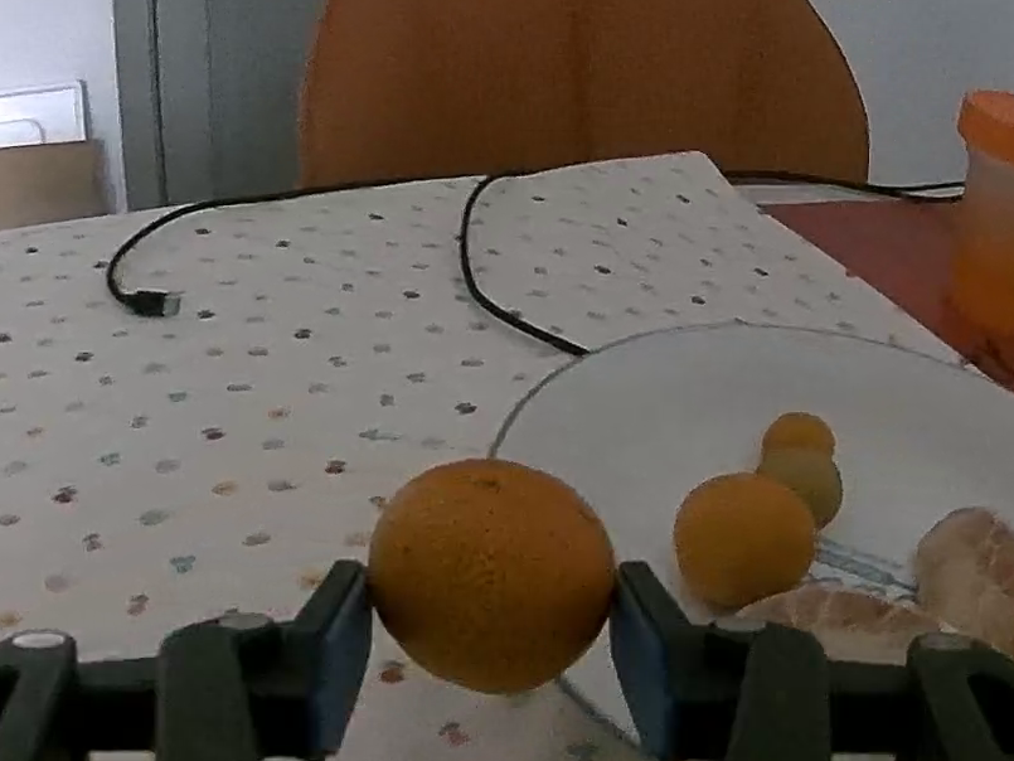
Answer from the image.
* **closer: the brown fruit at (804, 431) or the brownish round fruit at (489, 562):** the brownish round fruit
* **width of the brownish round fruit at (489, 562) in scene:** 3.9 cm
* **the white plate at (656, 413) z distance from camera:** 29.3 cm
